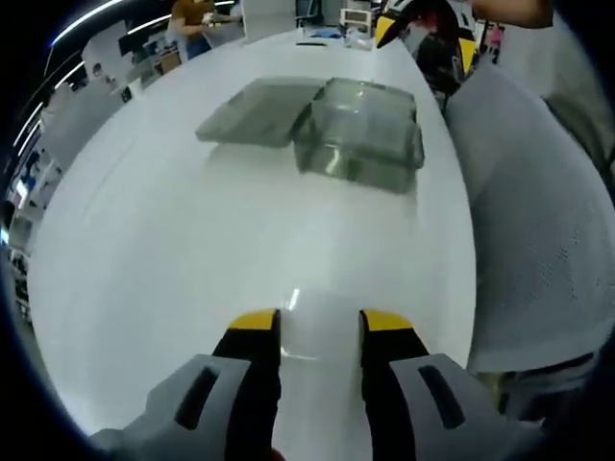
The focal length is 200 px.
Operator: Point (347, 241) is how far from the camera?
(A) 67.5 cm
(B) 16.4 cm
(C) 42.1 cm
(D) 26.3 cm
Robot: (B)
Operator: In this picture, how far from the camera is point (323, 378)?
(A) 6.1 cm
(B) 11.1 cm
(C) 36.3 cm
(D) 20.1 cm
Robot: (B)
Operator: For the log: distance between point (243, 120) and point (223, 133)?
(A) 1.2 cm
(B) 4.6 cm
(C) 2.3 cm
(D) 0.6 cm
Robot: (B)
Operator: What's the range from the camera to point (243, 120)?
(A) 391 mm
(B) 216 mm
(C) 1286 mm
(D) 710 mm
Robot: (B)
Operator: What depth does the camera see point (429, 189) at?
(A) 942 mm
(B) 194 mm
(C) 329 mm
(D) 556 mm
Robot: (B)
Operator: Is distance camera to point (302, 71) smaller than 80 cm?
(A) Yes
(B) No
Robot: (A)
